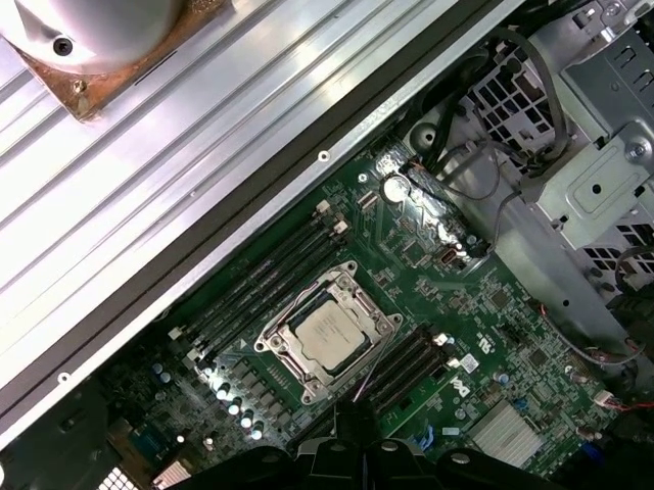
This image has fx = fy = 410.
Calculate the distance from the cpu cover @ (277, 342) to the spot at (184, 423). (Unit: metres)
0.10 m
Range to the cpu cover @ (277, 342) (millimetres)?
309 mm
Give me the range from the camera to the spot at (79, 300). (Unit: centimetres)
33 cm
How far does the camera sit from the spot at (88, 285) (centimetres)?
33 cm
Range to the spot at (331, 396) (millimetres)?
317 mm
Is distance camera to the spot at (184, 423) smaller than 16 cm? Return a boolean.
False
